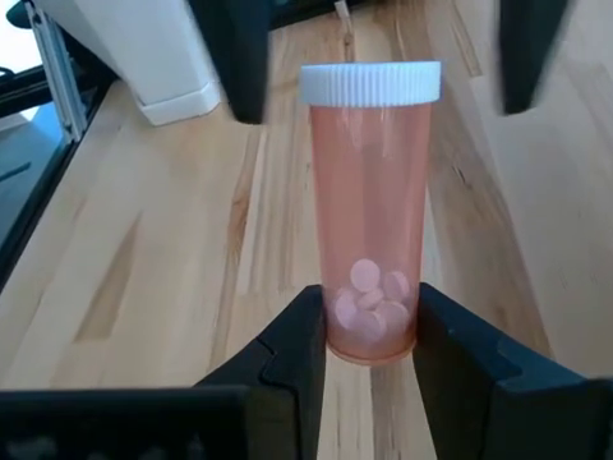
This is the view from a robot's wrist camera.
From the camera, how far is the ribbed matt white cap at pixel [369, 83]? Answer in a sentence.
Relative to the camera, the ribbed matt white cap at pixel [369, 83] sits at a depth of 7.2 centimetres.

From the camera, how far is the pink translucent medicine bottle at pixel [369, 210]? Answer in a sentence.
Relative to the camera, the pink translucent medicine bottle at pixel [369, 210] sits at a depth of 8.2 centimetres.

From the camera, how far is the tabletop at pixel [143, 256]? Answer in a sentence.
Relative to the camera, the tabletop at pixel [143, 256] sits at a depth of 32.0 centimetres.

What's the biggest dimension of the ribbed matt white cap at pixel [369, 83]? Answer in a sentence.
The overall length of the ribbed matt white cap at pixel [369, 83] works out to 2.7 centimetres.

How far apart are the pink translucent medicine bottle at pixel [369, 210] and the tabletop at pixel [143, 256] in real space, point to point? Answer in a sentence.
The 3D distance between the pink translucent medicine bottle at pixel [369, 210] and the tabletop at pixel [143, 256] comes to 28.4 centimetres.

